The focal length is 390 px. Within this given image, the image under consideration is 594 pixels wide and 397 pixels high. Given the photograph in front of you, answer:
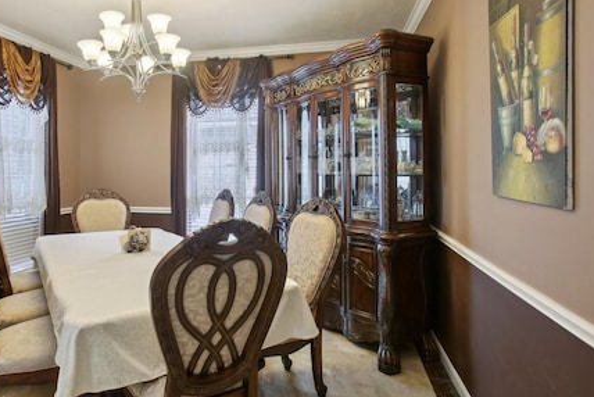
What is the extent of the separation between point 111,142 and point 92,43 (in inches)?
84.1

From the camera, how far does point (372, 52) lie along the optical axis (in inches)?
105

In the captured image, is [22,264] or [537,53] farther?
[22,264]

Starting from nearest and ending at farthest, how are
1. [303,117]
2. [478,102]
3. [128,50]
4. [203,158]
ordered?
[478,102]
[128,50]
[303,117]
[203,158]

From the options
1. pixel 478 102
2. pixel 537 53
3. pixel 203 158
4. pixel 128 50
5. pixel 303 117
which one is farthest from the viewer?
pixel 203 158

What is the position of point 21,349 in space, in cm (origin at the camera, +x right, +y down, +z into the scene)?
(-122, 67, 161)

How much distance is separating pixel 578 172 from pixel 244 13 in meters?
2.67

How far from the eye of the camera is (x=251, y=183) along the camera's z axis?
419 centimetres

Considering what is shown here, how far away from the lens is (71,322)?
1.33 m

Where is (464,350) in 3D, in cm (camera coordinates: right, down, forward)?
(90, 83, 233)

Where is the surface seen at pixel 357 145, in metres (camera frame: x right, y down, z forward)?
(0.42, -0.40, 2.95)

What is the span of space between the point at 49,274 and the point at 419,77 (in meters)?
2.55

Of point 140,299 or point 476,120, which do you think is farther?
point 476,120

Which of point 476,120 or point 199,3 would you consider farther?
point 199,3

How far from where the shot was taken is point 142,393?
4.76 ft

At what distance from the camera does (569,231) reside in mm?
1331

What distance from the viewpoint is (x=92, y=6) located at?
2821 millimetres

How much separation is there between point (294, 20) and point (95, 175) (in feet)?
9.29

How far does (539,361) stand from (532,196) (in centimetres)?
59

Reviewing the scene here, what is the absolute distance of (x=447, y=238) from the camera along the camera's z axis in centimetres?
260

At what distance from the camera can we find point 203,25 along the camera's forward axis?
335cm

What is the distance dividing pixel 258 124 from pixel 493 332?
2.84 metres

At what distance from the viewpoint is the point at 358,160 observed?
2.96 metres
